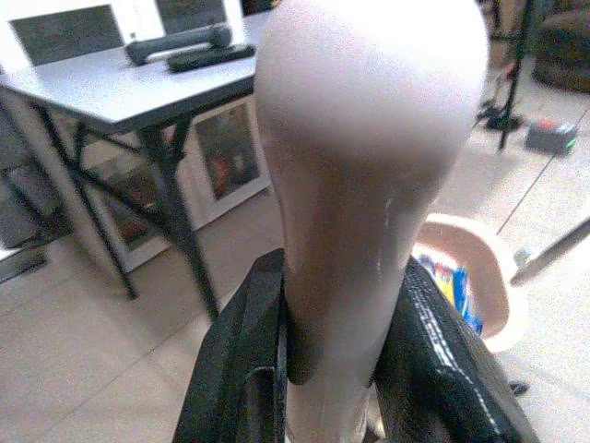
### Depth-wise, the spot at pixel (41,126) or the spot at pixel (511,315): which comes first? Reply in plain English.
Of the two, the spot at pixel (41,126) and the spot at pixel (511,315), the one nearest the camera is the spot at pixel (511,315).

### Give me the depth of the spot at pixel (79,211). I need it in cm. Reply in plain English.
From the viewpoint of this photo, the spot at pixel (79,211) is 103.7 cm away.

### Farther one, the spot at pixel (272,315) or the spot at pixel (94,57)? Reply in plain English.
In terms of distance to the camera, between the spot at pixel (272,315) and the spot at pixel (94,57) the larger belongs to the spot at pixel (94,57).

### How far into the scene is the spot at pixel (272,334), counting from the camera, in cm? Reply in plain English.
From the lens, the spot at pixel (272,334) is about 6.3 cm away.

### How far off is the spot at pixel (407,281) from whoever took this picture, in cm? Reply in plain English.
Measured from the camera, the spot at pixel (407,281) is 6.9 cm away.

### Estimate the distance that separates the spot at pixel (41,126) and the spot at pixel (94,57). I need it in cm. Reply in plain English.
The distance separating the spot at pixel (41,126) and the spot at pixel (94,57) is roughly 23.1 cm.

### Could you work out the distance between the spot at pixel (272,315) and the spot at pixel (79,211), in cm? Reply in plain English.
Taking depth into account, the spot at pixel (272,315) and the spot at pixel (79,211) are 113.9 cm apart.

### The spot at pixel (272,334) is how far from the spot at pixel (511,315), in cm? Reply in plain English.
The spot at pixel (511,315) and the spot at pixel (272,334) are 54.5 cm apart.

